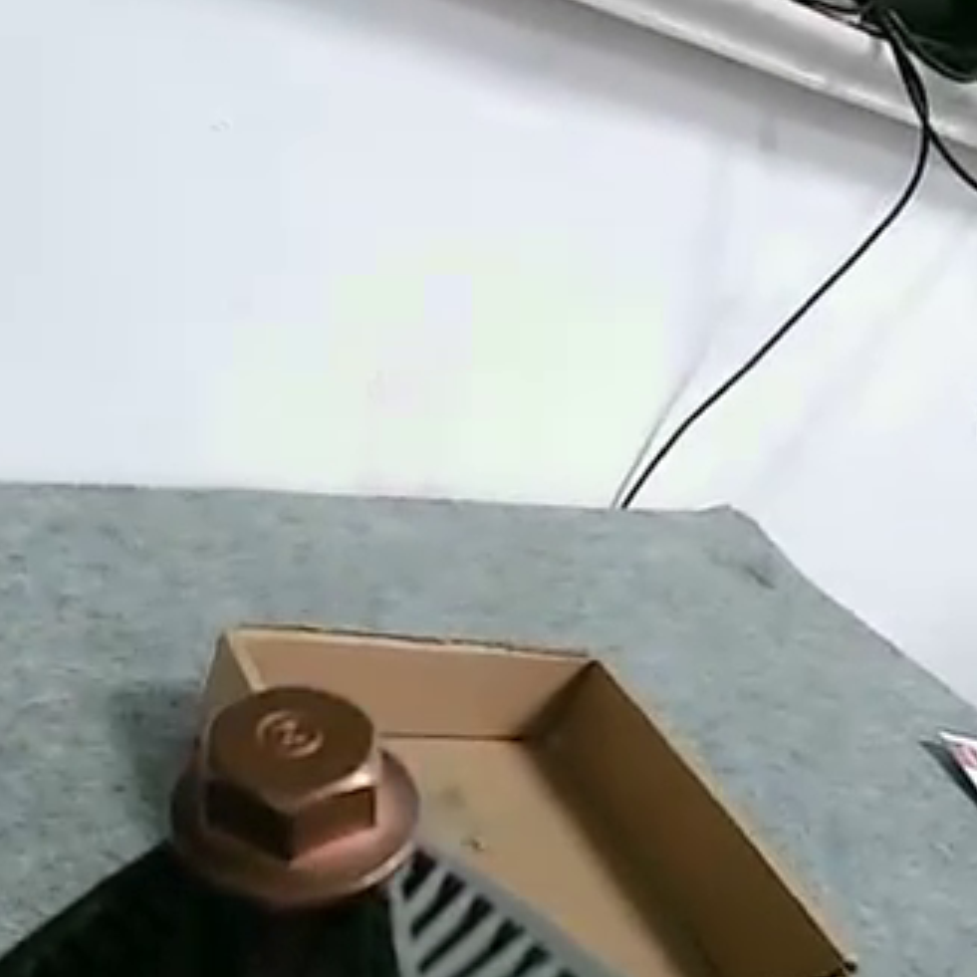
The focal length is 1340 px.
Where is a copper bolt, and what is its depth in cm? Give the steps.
Pixel: (291, 814)
Edges: (194, 750), (408, 857)
Apparent size = √((408 - 194)² + (857 - 750)²) = 239 px
Physical size ≈ 2.0 cm
Distance = focal length · physical size / apparent size = 1340 · 2.0 / 239 = 11.2 cm
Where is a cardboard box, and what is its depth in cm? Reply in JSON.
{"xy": [557, 790], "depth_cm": 47.9}
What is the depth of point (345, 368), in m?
0.606
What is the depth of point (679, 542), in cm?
74.1
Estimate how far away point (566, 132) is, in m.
0.592
